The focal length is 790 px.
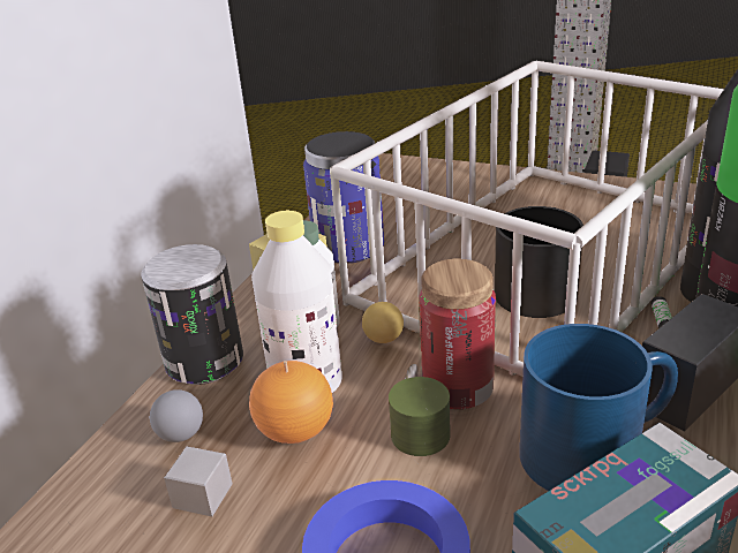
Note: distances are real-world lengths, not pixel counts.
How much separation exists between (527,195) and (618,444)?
50.7 cm

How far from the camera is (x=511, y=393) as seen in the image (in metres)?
0.68

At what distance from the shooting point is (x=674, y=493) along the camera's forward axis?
0.47 metres

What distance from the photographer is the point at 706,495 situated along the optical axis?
468 mm

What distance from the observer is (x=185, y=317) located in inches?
26.57

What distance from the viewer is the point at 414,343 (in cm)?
75.0

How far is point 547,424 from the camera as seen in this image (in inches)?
21.82

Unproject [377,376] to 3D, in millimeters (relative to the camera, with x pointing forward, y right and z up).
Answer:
(712, 8, -90)

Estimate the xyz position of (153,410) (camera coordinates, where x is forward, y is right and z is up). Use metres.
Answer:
(0.637, -0.174, -0.109)

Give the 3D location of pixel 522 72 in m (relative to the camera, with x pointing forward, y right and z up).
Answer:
(0.948, 0.185, 0.247)

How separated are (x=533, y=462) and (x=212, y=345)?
294 mm

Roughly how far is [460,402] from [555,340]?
10.2 centimetres

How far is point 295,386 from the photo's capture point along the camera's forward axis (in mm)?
614

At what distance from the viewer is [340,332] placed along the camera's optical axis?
77.4 cm

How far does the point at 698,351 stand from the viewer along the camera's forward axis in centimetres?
60.4

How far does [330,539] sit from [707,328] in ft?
1.12
